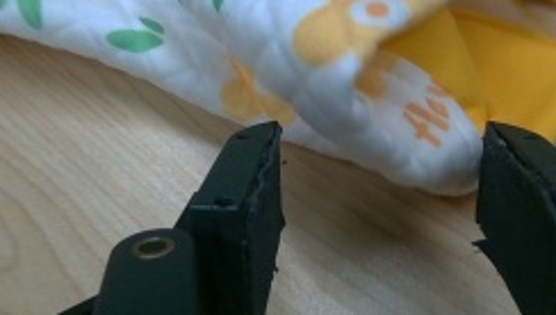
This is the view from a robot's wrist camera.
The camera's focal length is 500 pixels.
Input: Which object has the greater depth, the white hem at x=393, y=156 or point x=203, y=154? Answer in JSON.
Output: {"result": "point x=203, y=154"}
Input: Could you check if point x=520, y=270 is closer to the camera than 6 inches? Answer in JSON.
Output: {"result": true}
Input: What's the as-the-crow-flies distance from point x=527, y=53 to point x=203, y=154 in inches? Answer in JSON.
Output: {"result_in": 4.0}
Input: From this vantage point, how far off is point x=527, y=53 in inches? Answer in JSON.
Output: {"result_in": 5.7}
